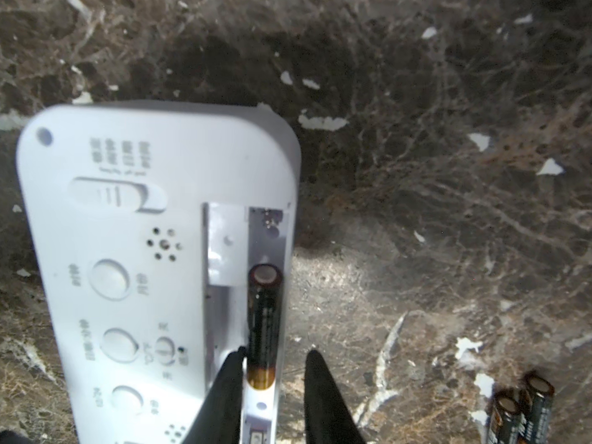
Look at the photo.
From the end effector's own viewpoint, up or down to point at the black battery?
up
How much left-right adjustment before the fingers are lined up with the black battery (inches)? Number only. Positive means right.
-0.1
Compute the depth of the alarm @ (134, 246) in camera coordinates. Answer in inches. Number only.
3.0
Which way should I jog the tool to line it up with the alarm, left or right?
left
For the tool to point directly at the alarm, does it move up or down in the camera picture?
up
